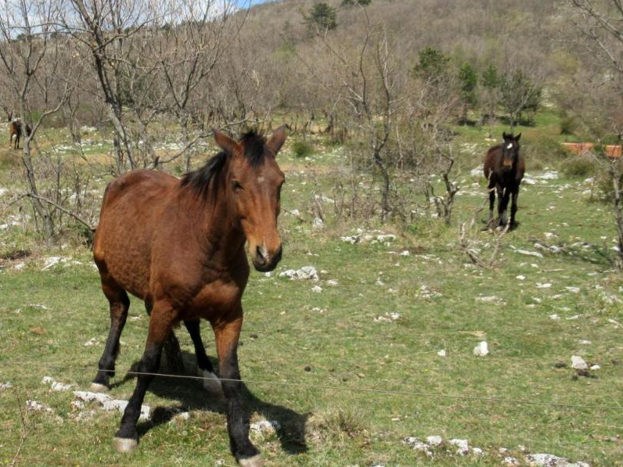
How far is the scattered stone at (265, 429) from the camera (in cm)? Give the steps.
Endpoints: (250, 431), (279, 426)
Actual size ≈ 21.5 cm
Size in pixels = √((279 − 250)² + (431 − 426)²) = 29 px
Focal length ≈ 630 px
Depth = focal length × actual size ÷ size in pixels = 630 × 21.5 ÷ 29 = 467.1 cm
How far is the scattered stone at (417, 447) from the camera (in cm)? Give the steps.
Endpoints: (404, 437), (432, 453)
Actual size ≈ 22.5 cm
Size in pixels = √((432 − 404)² + (453 − 437)²) = 32 px
Depth = focal length × actual size ÷ size in pixels = 630 × 22.5 ÷ 32 = 443.0 cm
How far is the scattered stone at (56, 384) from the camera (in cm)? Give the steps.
Endpoints: (41, 379), (71, 390)
Actual size ≈ 27.5 cm
Size in pixels = √((71 − 41)² + (390 − 379)²) = 32 px
Depth = focal length × actual size ÷ size in pixels = 630 × 27.5 ÷ 32 = 541.4 cm
